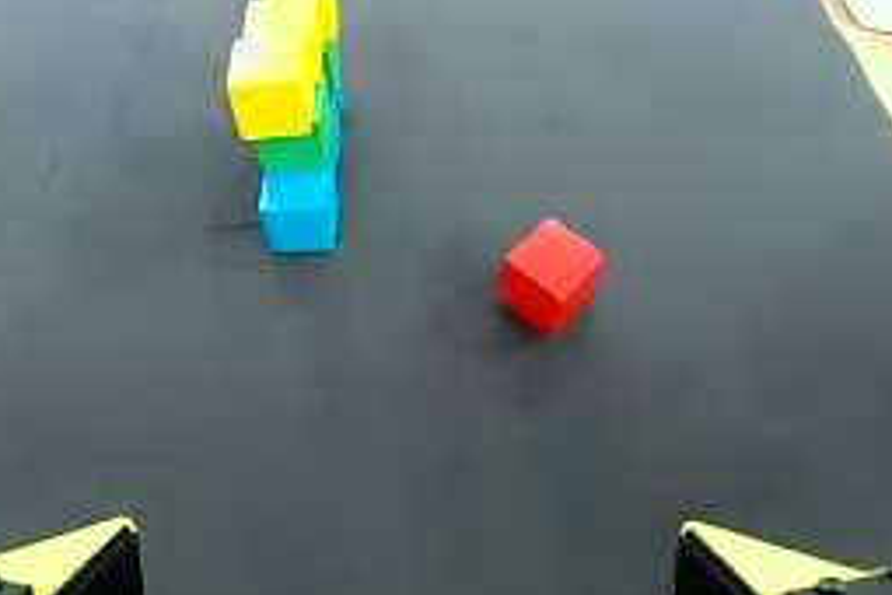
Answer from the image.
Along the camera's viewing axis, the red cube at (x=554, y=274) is 11.5 in out.
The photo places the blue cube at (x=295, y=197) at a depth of 12.5 in.
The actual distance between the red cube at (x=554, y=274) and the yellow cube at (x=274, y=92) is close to 5.2 in.
